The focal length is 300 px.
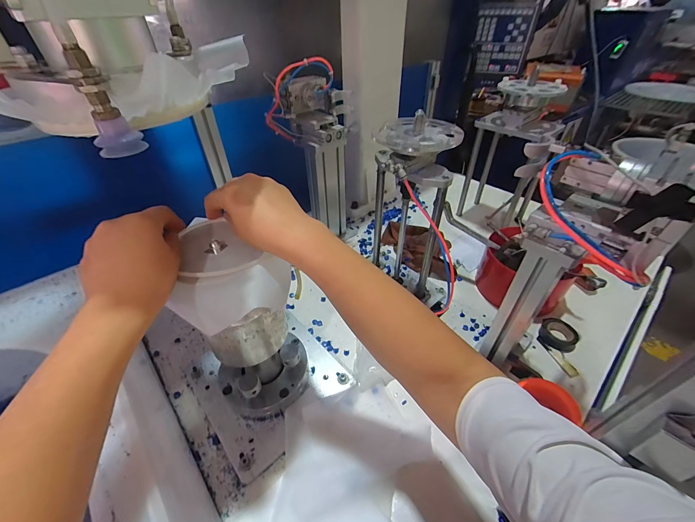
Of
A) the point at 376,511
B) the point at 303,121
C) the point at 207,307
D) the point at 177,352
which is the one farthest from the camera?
the point at 303,121

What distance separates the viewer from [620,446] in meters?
0.220

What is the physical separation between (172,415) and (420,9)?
1413 millimetres

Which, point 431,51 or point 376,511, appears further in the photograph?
point 431,51

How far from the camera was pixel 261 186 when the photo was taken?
304mm

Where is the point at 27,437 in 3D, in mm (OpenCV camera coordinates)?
(-178, 98, 165)

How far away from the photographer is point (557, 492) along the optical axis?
0.588 feet

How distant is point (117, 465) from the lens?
0.265 m

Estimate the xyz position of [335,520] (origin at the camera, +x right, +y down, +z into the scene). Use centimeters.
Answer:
(-1.5, 32.5, 37.3)

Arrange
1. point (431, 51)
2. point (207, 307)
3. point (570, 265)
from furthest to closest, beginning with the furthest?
point (431, 51) → point (570, 265) → point (207, 307)

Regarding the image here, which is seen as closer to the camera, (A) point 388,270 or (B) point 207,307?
(B) point 207,307

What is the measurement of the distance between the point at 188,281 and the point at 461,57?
1.496 metres

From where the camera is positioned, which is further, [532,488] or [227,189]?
[227,189]

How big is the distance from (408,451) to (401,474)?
0.031m

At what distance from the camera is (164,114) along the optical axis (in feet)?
0.638

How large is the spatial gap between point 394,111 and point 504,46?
2.692 ft

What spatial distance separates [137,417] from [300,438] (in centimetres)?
21.3

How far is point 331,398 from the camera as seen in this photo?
0.477 meters

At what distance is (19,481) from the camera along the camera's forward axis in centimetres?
15.4

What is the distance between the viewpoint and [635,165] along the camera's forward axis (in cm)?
27.5

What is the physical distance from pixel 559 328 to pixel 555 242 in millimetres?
329

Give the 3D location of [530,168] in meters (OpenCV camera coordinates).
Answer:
(0.211, -0.107, 0.343)

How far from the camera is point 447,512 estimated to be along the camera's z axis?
1.235ft
